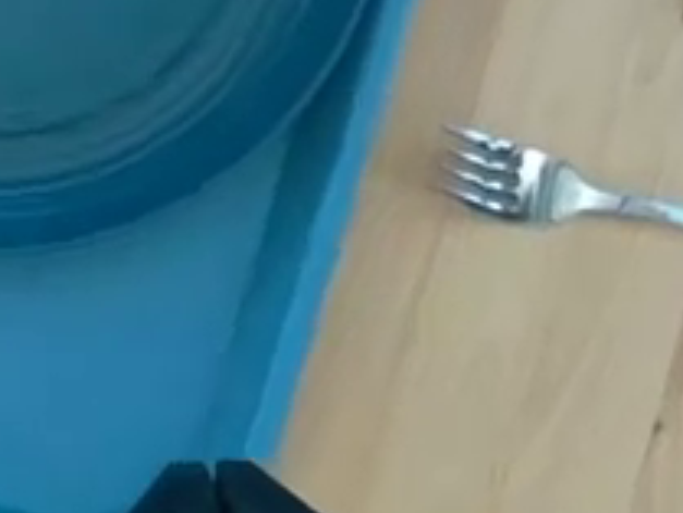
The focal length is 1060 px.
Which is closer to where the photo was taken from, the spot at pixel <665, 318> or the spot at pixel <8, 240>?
the spot at pixel <8, 240>
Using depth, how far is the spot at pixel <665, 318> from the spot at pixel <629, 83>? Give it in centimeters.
8.3 centimetres
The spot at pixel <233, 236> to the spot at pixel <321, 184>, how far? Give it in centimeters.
3.4 centimetres
